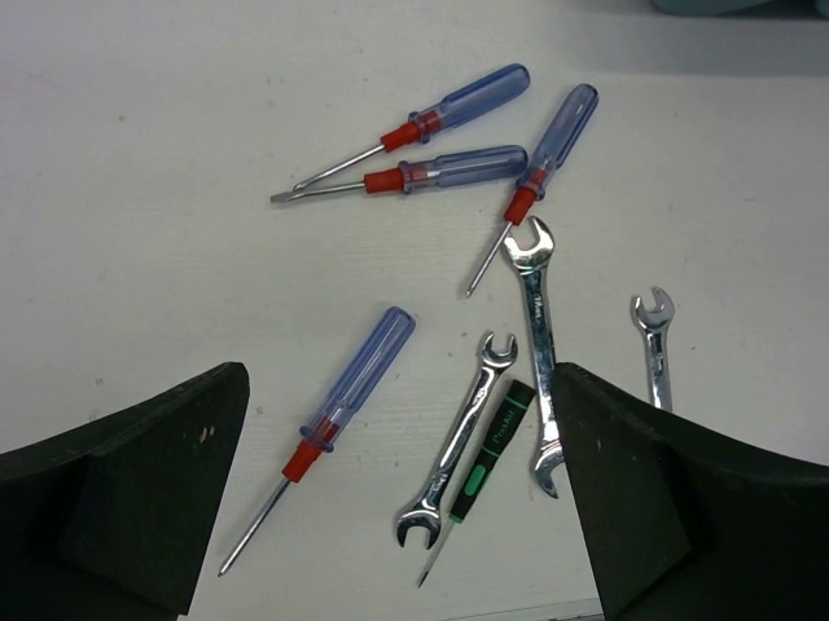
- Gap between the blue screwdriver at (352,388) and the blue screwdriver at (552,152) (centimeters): 3.7 centimeters
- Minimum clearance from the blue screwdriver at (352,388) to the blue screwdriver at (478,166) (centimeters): 6.7 centimeters
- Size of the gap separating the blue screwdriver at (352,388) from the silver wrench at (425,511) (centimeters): 4.5 centimeters
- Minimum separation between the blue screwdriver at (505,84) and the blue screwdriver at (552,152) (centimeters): 2.5 centimeters
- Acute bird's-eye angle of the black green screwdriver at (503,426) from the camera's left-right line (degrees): 62°
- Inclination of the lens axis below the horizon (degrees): 81°
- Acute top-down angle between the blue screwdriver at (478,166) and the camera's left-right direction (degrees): 12°
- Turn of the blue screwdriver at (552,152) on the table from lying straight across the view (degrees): 58°
